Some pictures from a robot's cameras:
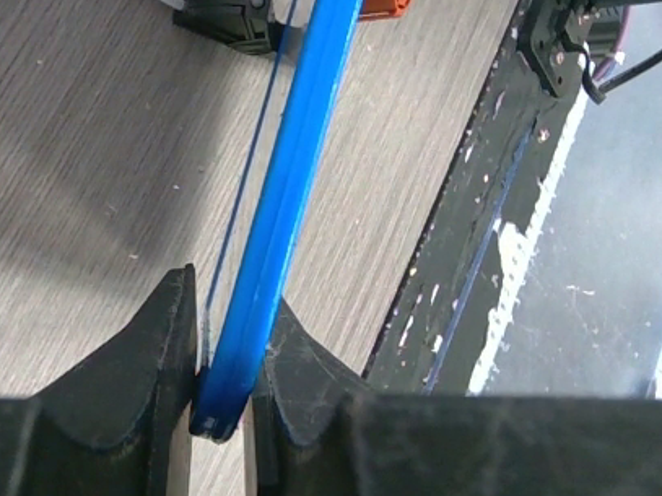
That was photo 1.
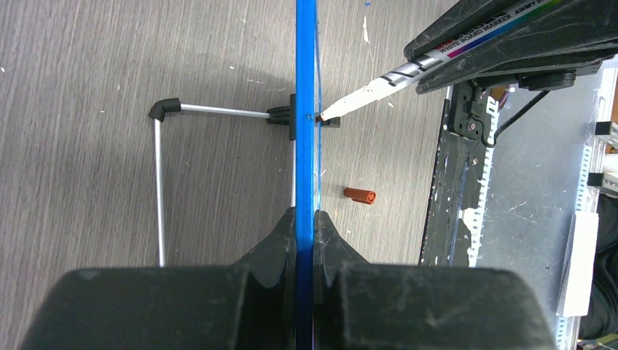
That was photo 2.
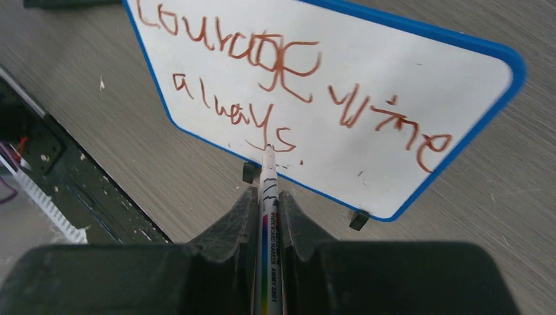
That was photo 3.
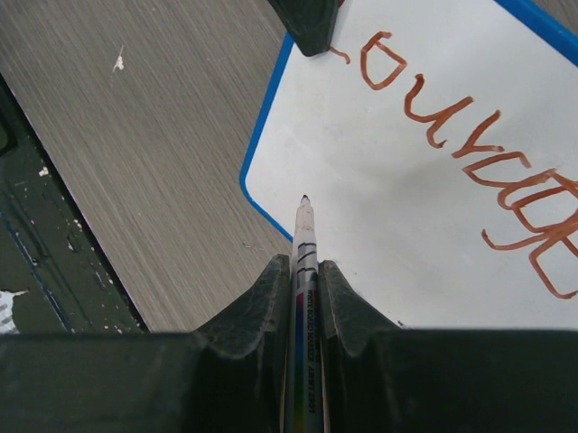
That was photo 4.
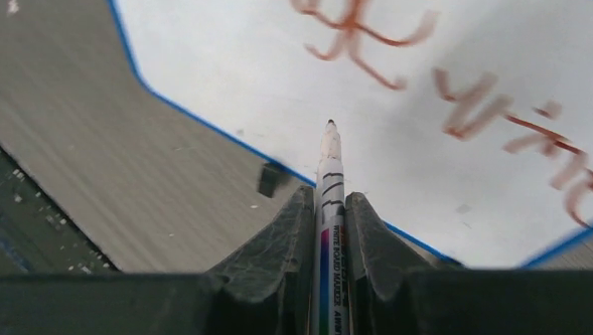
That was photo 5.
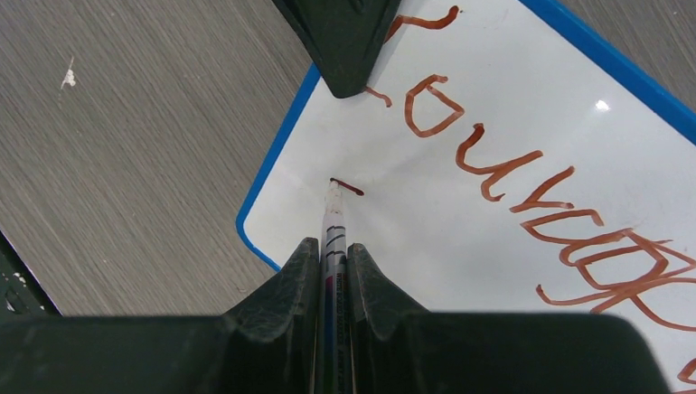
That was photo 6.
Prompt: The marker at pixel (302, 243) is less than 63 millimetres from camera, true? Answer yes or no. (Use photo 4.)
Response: no

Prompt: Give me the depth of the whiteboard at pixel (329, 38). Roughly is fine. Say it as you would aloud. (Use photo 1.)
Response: eighty-seven millimetres

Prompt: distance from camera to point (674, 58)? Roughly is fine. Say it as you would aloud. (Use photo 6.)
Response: two hundred ninety-eight millimetres

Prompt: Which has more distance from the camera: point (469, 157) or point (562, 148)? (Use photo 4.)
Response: point (469, 157)

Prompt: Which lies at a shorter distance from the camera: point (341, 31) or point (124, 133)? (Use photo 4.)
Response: point (341, 31)

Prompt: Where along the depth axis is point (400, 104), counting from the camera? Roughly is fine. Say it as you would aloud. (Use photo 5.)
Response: two hundred five millimetres

